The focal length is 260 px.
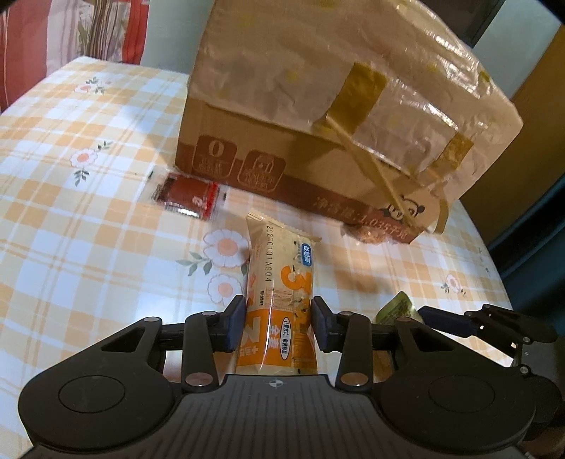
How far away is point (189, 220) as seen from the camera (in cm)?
21.3

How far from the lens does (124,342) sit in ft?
0.247

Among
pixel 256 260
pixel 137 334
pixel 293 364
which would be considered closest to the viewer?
pixel 137 334

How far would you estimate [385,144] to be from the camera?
0.646ft

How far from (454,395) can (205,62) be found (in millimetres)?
216

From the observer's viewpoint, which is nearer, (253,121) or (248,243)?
(253,121)

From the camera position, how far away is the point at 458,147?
0.617ft

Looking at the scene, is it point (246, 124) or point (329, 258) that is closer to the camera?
point (246, 124)

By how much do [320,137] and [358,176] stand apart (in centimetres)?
5.7

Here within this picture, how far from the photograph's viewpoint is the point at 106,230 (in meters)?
0.177

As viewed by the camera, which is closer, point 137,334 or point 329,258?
point 137,334

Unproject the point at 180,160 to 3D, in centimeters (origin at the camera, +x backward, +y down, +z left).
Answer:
(-22.4, -7.2, 8.9)

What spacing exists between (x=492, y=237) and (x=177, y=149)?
3.130 feet

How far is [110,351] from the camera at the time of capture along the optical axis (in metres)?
0.070

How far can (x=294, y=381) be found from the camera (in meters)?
0.062

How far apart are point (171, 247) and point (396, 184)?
209mm

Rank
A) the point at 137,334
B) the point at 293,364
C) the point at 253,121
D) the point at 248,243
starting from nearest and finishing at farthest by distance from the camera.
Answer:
the point at 137,334, the point at 293,364, the point at 253,121, the point at 248,243

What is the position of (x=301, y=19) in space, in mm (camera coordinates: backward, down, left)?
(-124, -140, -16)

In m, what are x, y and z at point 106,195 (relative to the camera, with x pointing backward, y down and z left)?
(-0.193, -0.038, 0.148)

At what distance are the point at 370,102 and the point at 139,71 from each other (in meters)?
0.388

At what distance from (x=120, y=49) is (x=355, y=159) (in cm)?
69.9

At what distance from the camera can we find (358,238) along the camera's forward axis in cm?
28.1

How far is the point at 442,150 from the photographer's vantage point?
19.3cm
